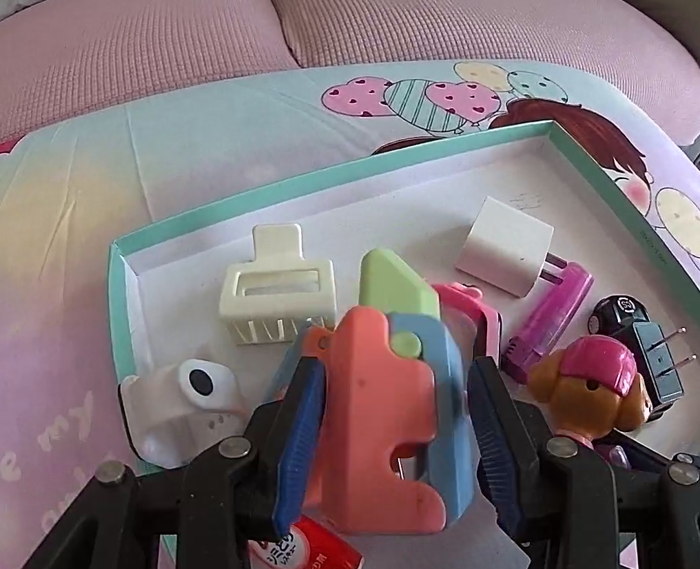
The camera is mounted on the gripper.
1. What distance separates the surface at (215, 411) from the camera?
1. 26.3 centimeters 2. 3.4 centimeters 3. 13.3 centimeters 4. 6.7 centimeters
3
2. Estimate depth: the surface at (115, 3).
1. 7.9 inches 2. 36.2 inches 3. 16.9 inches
3
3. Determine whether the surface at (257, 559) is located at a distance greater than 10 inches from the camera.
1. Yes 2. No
2
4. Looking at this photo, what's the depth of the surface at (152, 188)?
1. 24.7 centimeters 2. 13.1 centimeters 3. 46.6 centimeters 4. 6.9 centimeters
1
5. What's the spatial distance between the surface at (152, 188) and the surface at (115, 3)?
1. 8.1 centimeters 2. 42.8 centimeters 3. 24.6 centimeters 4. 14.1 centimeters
2
